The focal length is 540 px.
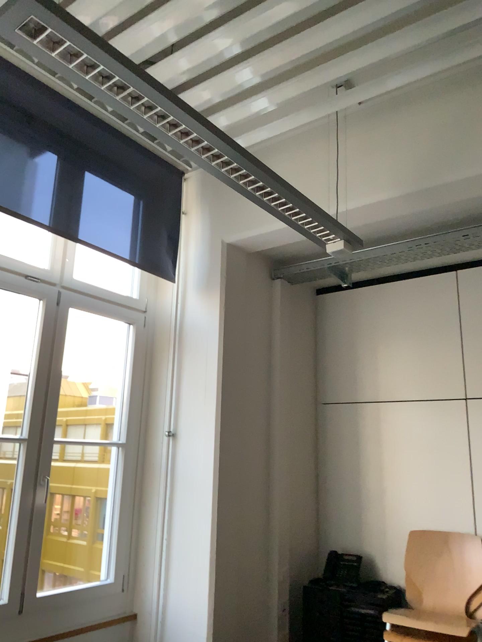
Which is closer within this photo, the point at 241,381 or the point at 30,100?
the point at 30,100

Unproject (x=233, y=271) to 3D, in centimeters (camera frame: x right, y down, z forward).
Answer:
(-4, -27, 332)

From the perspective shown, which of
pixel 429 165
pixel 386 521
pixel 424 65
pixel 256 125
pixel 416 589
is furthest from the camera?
pixel 386 521

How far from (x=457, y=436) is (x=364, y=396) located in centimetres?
64

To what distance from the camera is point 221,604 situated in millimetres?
2820

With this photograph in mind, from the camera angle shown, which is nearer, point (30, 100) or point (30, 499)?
point (30, 499)

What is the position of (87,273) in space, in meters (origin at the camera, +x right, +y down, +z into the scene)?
(-0.89, -0.24, 3.13)

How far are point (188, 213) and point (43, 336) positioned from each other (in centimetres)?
123

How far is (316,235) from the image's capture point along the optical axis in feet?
7.22

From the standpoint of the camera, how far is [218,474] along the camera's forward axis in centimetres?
291

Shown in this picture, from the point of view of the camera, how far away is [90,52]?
130 centimetres

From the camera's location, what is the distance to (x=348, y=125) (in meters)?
2.82

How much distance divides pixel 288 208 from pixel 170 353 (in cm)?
146

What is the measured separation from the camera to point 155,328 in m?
3.29

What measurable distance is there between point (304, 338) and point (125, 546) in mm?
1733

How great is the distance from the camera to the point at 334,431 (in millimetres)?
3686

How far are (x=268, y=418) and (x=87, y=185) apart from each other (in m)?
1.83

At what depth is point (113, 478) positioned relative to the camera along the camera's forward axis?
125 inches

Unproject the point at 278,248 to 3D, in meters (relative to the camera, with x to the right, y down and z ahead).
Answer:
(0.24, -0.41, 3.36)

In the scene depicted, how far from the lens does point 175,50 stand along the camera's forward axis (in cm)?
220

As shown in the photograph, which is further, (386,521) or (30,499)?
(386,521)

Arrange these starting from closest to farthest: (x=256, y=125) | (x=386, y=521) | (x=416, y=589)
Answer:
1. (x=256, y=125)
2. (x=416, y=589)
3. (x=386, y=521)

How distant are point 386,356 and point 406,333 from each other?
20 centimetres
